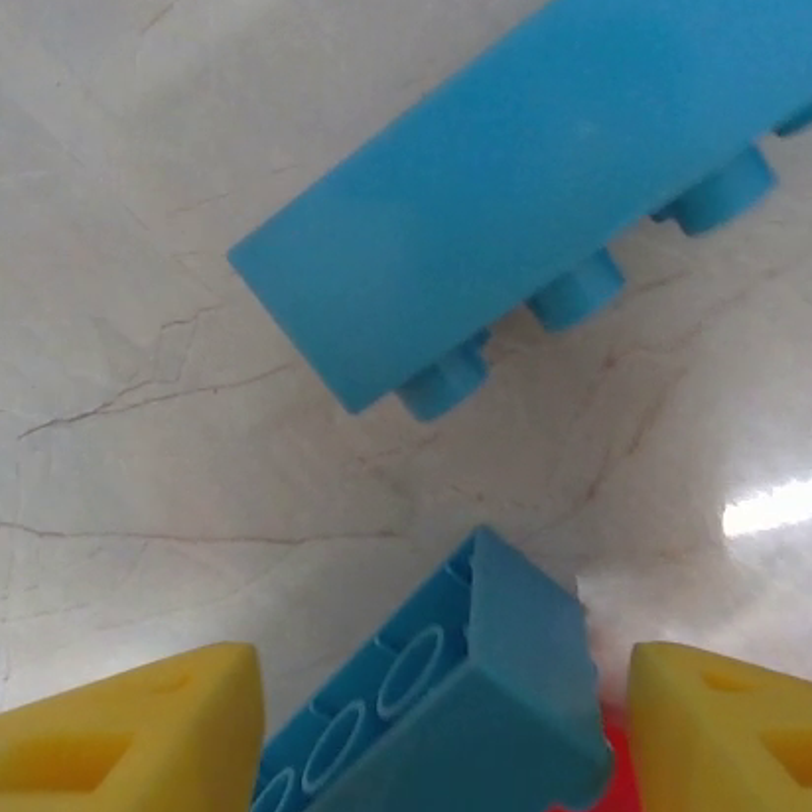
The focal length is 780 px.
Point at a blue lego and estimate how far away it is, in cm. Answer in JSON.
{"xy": [722, 32], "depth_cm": 6.1}
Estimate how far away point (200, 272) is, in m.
0.102
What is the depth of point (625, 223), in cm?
6.6
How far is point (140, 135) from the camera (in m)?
0.097
